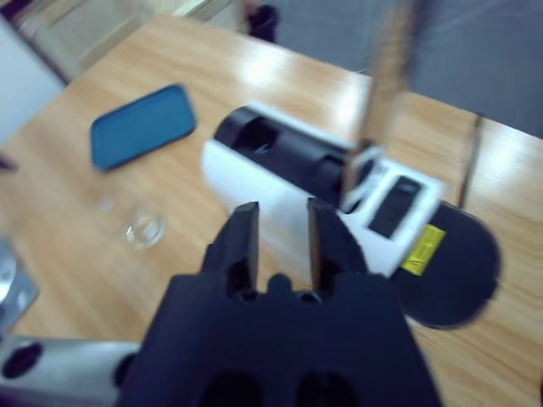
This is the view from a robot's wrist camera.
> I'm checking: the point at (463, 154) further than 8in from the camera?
yes
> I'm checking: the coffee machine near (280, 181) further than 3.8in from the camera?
yes
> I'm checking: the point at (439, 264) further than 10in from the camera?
no
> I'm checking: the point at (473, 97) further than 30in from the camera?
yes
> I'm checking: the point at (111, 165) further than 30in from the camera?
no
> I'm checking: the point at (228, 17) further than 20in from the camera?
yes
